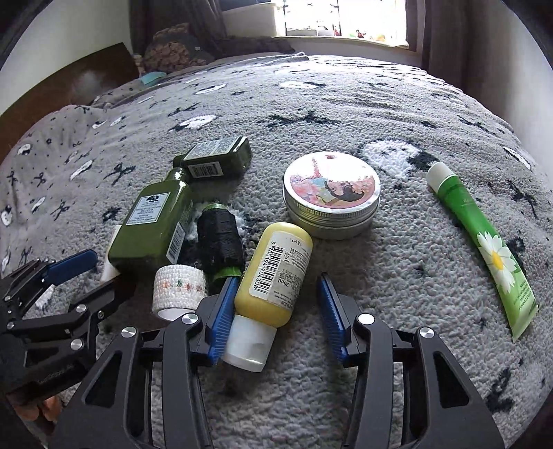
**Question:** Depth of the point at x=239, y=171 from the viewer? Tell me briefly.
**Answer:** Somewhere near 185 mm.

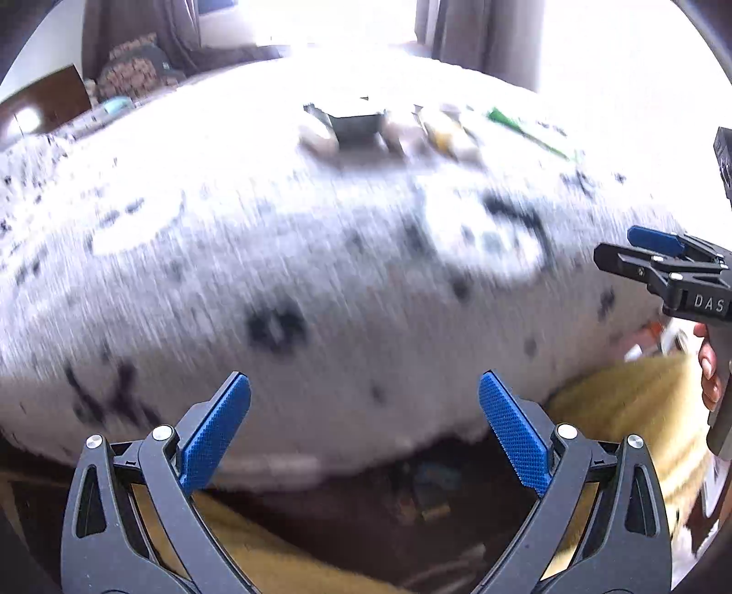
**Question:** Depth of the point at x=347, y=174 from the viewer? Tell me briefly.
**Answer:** Somewhere near 182 mm.

